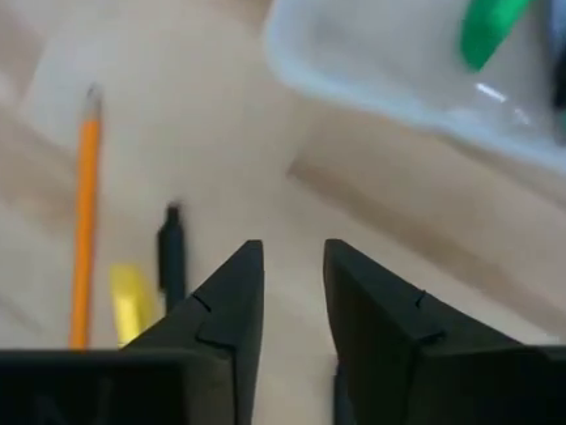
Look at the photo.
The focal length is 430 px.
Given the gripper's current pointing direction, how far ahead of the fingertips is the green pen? 5.2 centimetres more.
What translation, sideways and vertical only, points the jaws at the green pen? Shift it 6.9 centimetres to the right and 6.4 centimetres up.
